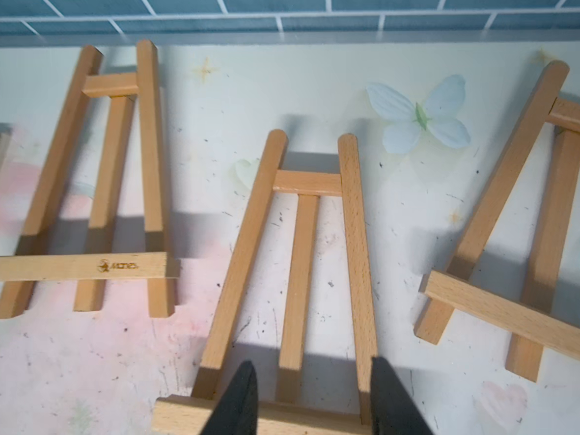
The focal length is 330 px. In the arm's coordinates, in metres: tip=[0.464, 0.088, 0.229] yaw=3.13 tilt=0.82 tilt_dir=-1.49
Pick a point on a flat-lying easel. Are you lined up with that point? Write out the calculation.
Flat-lying easel: at (298, 431)
Spot straight below the gripper: (329, 332)
Gap right in the image ≈ -0.022 m
Gap up in the image ≈ -0.060 m
Image right, in the arm's axes = (cos(yaw), sin(yaw)) = (cos(3.13), sin(3.13)) = (-1.000, 0.012)
Image up, in the arm's axes = (-sin(yaw), cos(yaw)) = (-0.012, -1.000)
Move = gap right × image right + gap up × image up = -0.022 × (-1.000, 0.012) + (-0.060) × (-0.012, -1.000) = (0.023, 0.060) m
Goal = tip + move = (0.464, 0.088) + (0.023, 0.060) = (0.487, 0.148) m
Length of the move = √(0.023² + 0.060²) = 0.064 m
Lined up (within 0.02 m)? 0.064 ≥ 0.02, so no
